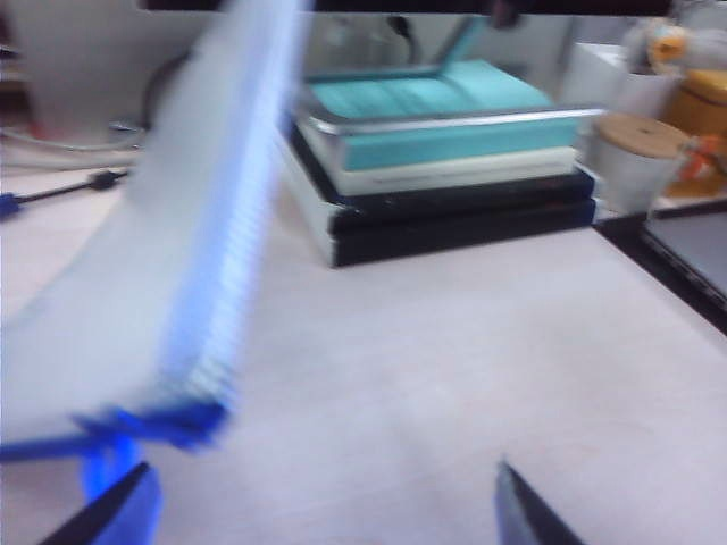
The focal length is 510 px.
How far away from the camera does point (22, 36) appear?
1.581 feet

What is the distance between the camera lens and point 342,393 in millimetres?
335

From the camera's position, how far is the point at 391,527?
271 mm

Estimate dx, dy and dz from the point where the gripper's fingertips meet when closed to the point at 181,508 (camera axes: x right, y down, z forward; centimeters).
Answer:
(-9.0, 8.3, 17.2)

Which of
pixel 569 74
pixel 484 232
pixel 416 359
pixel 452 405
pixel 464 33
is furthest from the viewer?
pixel 569 74

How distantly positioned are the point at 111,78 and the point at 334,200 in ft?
0.943

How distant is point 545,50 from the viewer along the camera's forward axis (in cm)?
72.4

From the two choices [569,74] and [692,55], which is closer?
[692,55]

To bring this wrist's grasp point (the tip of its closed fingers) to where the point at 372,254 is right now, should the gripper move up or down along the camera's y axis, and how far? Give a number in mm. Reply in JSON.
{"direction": "up", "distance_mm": 55}

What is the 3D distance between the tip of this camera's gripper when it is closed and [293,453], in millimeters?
216

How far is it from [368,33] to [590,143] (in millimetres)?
267

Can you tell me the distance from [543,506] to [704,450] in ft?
1.045

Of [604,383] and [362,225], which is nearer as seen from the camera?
[604,383]

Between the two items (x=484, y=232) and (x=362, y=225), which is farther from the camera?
(x=484, y=232)

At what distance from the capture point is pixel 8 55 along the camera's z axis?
1.744ft

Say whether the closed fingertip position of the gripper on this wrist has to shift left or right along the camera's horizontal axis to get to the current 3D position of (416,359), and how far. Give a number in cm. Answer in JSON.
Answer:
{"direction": "right", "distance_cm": 4.0}

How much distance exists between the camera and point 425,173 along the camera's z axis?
1.514 feet

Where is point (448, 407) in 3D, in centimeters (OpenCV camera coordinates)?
(4.9, 8.7, 33.7)

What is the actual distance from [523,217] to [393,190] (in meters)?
0.134

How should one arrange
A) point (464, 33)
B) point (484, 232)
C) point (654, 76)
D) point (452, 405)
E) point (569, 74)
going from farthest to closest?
1. point (569, 74)
2. point (654, 76)
3. point (464, 33)
4. point (484, 232)
5. point (452, 405)

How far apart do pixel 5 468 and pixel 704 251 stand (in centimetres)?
55.9

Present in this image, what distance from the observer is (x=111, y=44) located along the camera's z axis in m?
0.510

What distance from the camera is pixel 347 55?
56.0 cm

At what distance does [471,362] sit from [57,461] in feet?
0.853

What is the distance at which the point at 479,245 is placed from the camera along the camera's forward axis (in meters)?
0.492

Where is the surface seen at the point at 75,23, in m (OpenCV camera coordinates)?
(-0.282, -0.238, 0.489)

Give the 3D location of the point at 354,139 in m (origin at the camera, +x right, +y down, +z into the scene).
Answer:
(-0.015, -0.112, 0.426)
